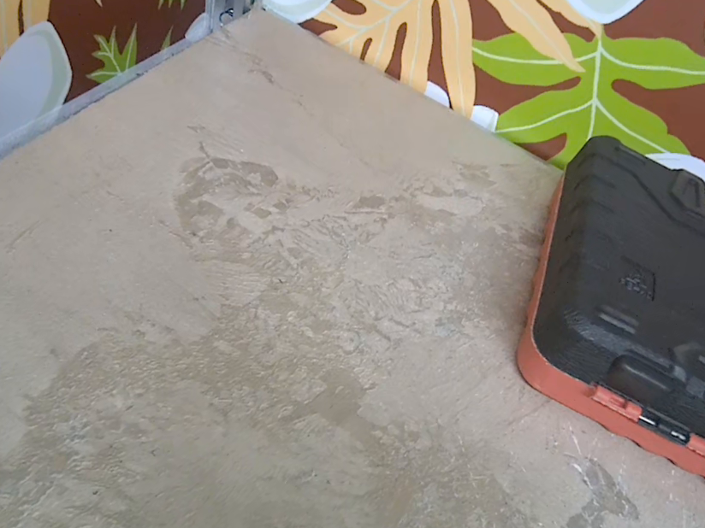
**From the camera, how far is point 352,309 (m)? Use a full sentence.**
From the lens, point 352,309 is about 0.310 m away.

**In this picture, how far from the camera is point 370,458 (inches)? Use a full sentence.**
The camera is separated from point 370,458 by 10.1 in.

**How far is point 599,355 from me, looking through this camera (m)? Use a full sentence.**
From where the picture was taken, point 599,355 is about 0.266 m away.

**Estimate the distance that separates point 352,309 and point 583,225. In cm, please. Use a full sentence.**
The actual distance between point 352,309 and point 583,225 is close to 13.6 cm.

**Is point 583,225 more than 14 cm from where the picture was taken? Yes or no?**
Yes

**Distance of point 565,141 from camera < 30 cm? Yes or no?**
No

